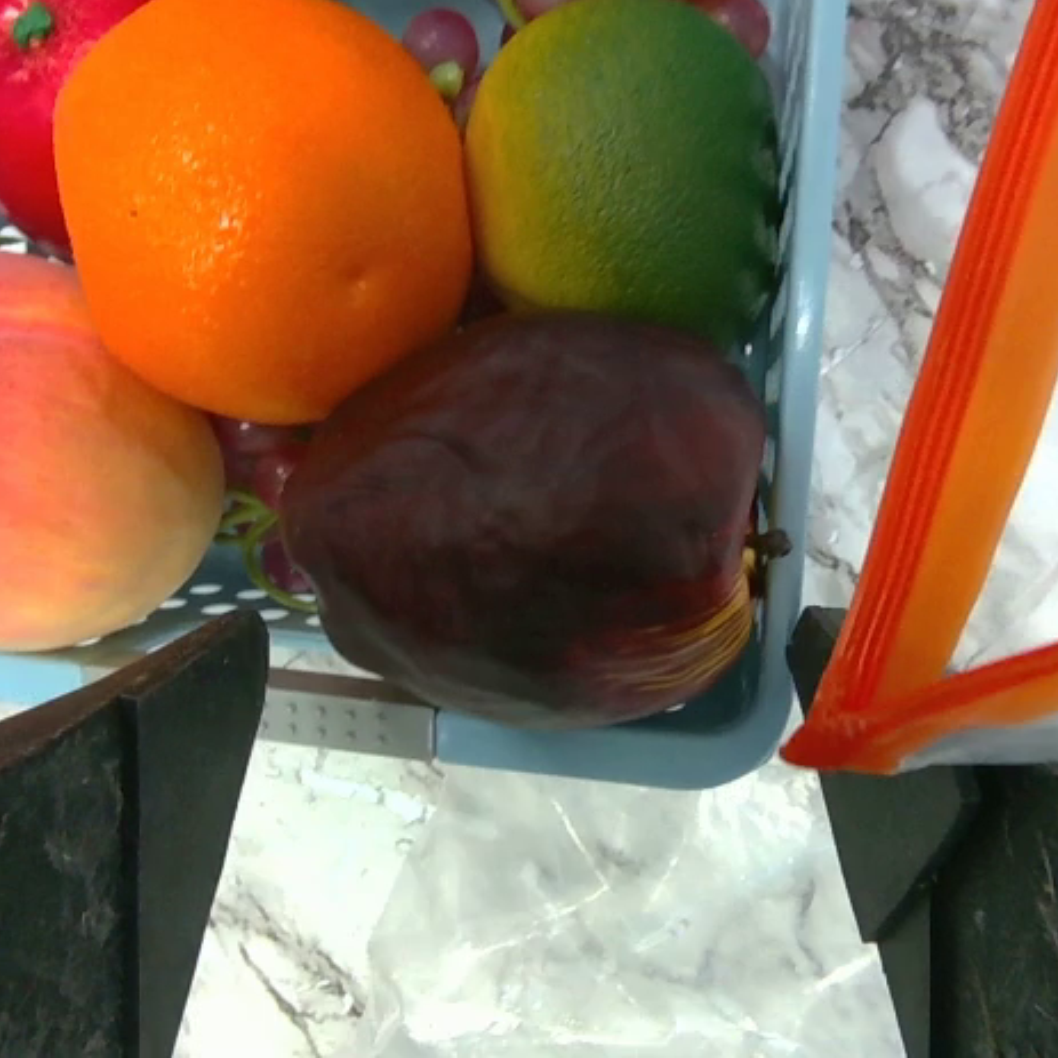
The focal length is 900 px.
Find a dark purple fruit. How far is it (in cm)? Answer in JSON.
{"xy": [513, 522], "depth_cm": 13.3}
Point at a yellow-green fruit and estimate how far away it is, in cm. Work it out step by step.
Location: (620, 133)
Edges: (467, 128), (775, 185)
Size in pixels = √((775 − 467)² + (185 − 128)²) = 313 px
True size ≈ 5.8 cm
Distance = focal length × true size ÷ size in pixels = 900 × 5.8 ÷ 313 = 16.7 cm
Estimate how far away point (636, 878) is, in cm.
25.2
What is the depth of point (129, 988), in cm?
10.0
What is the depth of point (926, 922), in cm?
9.8
